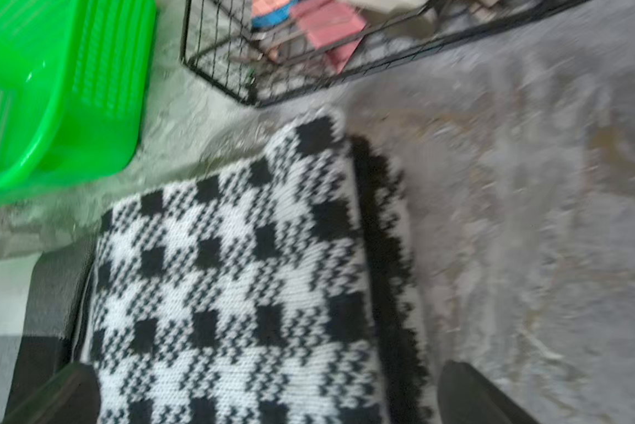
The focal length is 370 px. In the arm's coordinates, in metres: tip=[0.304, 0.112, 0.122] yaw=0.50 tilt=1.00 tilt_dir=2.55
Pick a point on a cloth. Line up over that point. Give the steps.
Cloth: at (257, 350)
Where the gripper would land: (373, 365)
Error right in the picture ≈ -0.058 m
Error up in the picture ≈ 0.003 m
Picture right, in the arm's axes = (cos(yaw), sin(yaw)) = (cos(0.50), sin(0.50)) = (0.878, 0.479)
Picture up, in the arm's axes = (-sin(yaw), cos(yaw)) = (-0.479, 0.878)
Move = error right × picture right + error up × picture up = -0.058 × (0.878, 0.479) + 0.003 × (-0.479, 0.878) = (-0.052, -0.025) m
Target = tip + move = (0.304, 0.112) + (-0.052, -0.025) = (0.252, 0.087) m
Length of the move = √((-0.052)² + (-0.025)²) = 0.058 m
Lined up before the move (within 0.02 m)? 0.058 ≥ 0.02, so no
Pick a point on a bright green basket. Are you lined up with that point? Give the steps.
Bright green basket: at (74, 118)
Where the gripper would land: (373, 365)
Error right in the picture ≈ -0.230 m
Error up in the picture ≈ 0.160 m
Picture right, in the arm's axes = (cos(yaw), sin(yaw)) = (cos(0.50), sin(0.50)) = (0.878, 0.479)
Picture up, in the arm's axes = (-sin(yaw), cos(yaw)) = (-0.479, 0.878)
Move = error right × picture right + error up × picture up = -0.230 × (0.878, 0.479) + 0.160 × (-0.479, 0.878) = (-0.279, 0.030) m
Target = tip + move = (0.304, 0.112) + (-0.279, 0.030) = (0.025, 0.142) m
Length of the move = √((-0.279)² + 0.030²) = 0.281 m
Lined up (within 0.02 m)? 0.281 ≥ 0.02, so no
